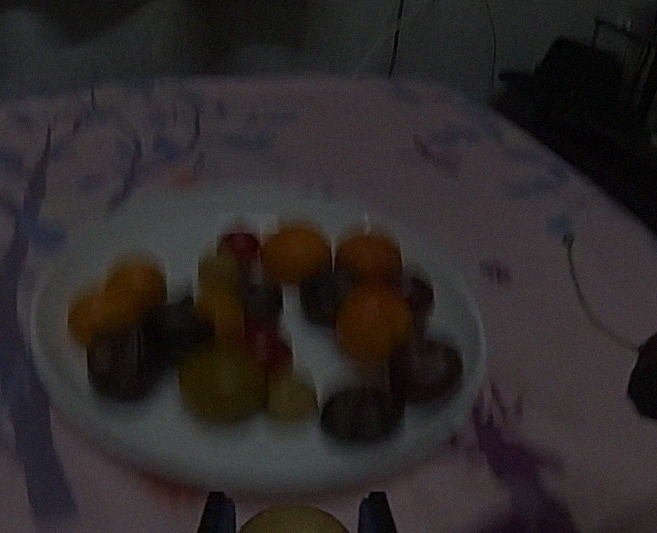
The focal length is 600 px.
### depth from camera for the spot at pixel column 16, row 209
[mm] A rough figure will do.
414 mm.

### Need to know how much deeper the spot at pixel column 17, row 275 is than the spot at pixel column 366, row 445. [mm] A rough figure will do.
82 mm.

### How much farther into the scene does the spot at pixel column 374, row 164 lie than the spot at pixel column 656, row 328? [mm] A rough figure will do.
155 mm.

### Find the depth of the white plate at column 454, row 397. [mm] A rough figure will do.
293 mm.

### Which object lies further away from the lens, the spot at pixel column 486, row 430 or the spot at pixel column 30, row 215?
The spot at pixel column 30, row 215.

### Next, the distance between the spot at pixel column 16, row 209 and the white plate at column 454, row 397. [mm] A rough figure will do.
343 mm.

